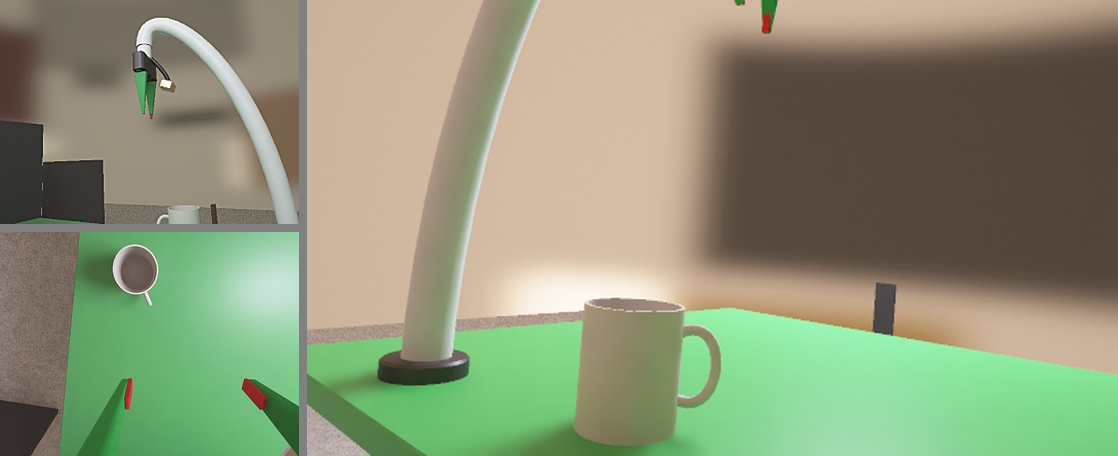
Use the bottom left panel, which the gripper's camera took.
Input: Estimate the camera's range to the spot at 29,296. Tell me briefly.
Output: Seen from the camera, the spot at 29,296 lies at a depth of 111.0 cm.
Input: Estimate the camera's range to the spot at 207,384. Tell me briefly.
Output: Seen from the camera, the spot at 207,384 lies at a depth of 55.9 cm.
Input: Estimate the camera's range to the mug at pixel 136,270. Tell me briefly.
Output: Seen from the camera, the mug at pixel 136,270 lies at a depth of 41.3 cm.
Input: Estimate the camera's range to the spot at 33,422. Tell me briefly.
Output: Seen from the camera, the spot at 33,422 lies at a depth of 129.4 cm.
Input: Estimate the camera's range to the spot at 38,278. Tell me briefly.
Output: Seen from the camera, the spot at 38,278 lies at a depth of 106.9 cm.
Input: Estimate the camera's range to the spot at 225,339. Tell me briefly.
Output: Seen from the camera, the spot at 225,339 lies at a depth of 50.1 cm.
